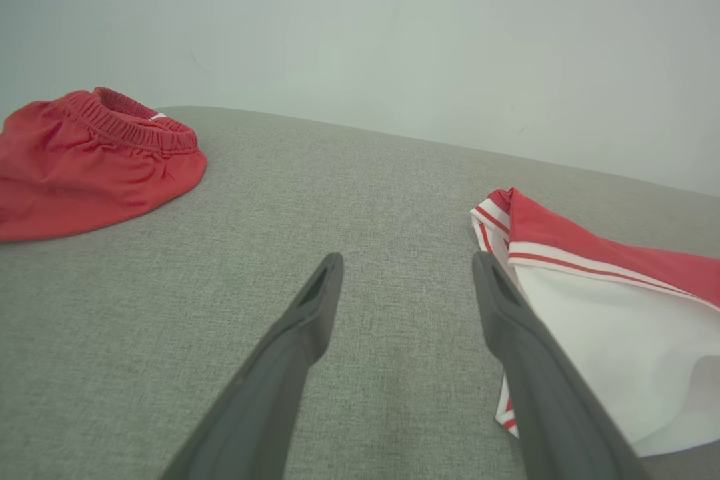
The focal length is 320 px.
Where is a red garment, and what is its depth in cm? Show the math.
Pixel: (85, 162)
Opposite edges: (65, 95), (98, 227)
Size in pixels = sqrt((98 - 65)^2 + (227 - 95)^2) = 136 px
Real size ≈ 9.0 cm
Depth = focal length * real size / size in pixels = 320 * 9.0 / 136 = 21.2 cm
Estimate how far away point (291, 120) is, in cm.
42.0
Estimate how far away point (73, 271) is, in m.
0.18
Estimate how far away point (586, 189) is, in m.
0.38
